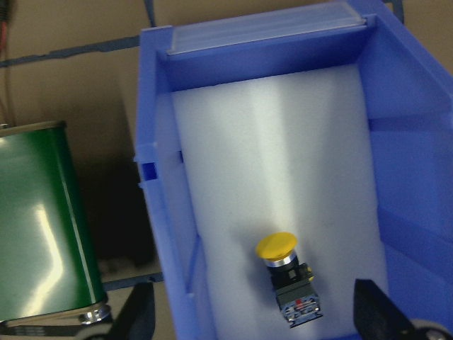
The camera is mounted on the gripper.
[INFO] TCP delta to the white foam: Right: 1.3 inches; up: 2.3 inches; forward: 6.0 inches.
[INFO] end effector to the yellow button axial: 5.0 inches.
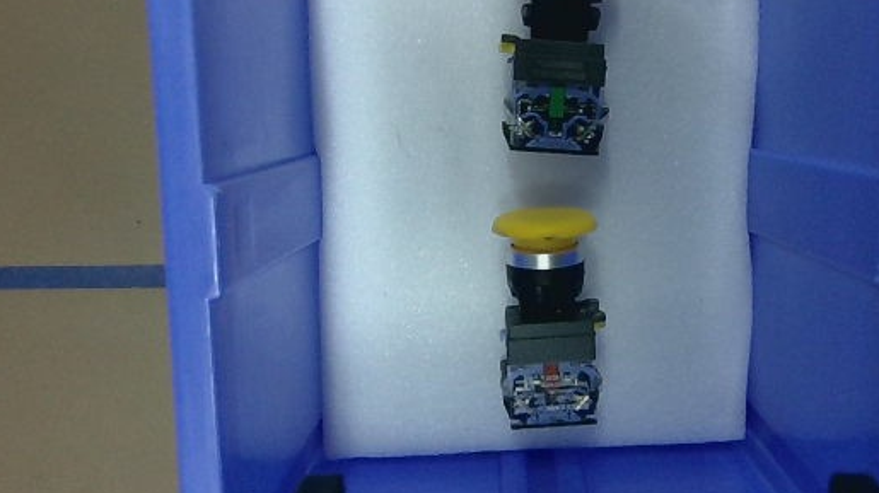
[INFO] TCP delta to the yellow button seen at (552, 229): Left: 0.2 inches; up: 1.4 inches; forward: 5.0 inches.
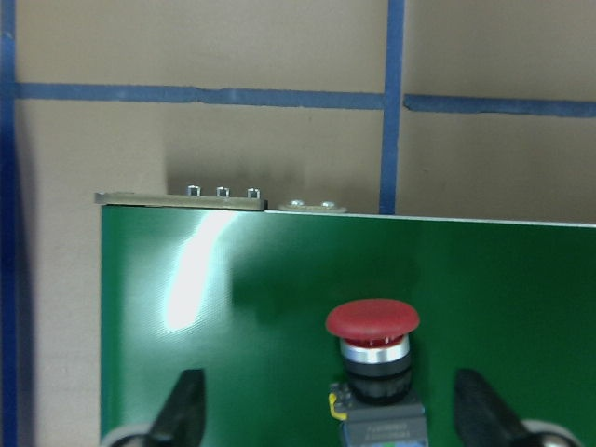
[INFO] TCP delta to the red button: Right: 0.8 inches; up: 0.4 inches; forward: 1.5 inches.
